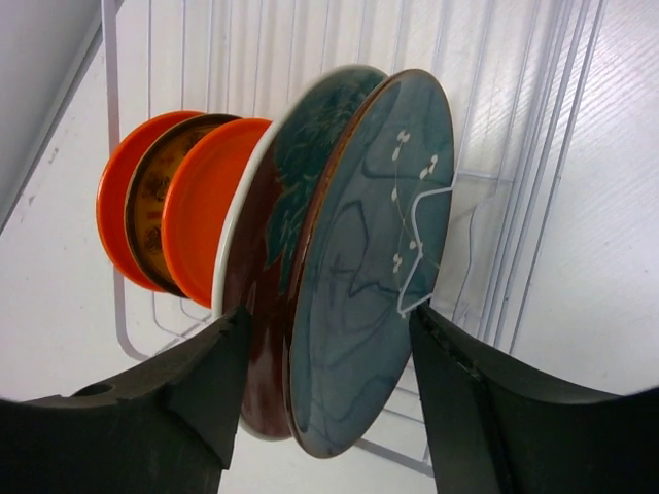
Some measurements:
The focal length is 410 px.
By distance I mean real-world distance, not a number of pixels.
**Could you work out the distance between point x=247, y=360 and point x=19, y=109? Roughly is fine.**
~52 centimetres

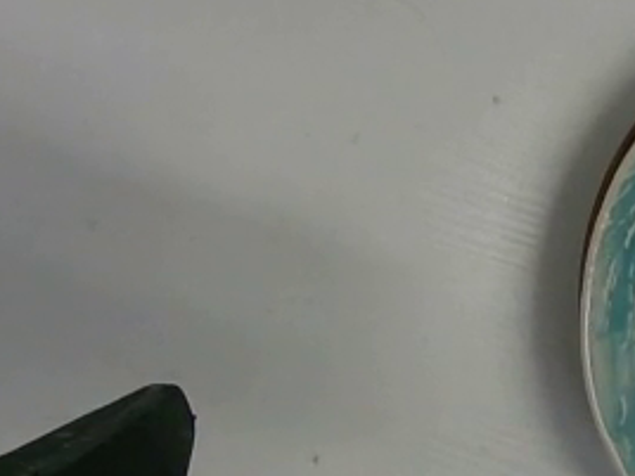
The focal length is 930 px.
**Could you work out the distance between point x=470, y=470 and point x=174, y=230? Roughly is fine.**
~14 centimetres

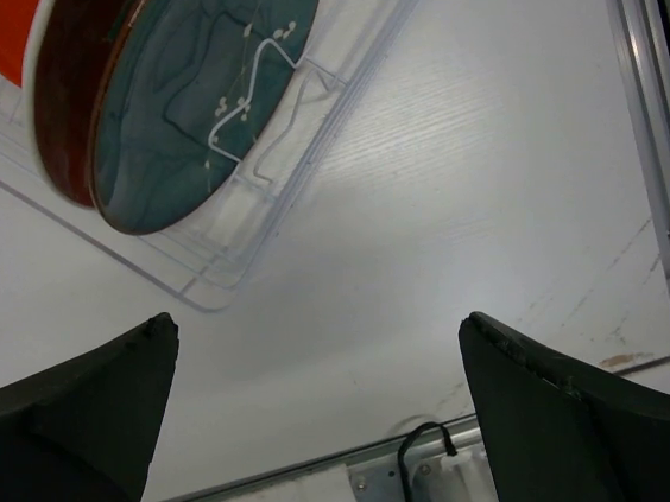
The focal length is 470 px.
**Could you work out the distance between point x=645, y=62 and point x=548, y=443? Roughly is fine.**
~42 centimetres

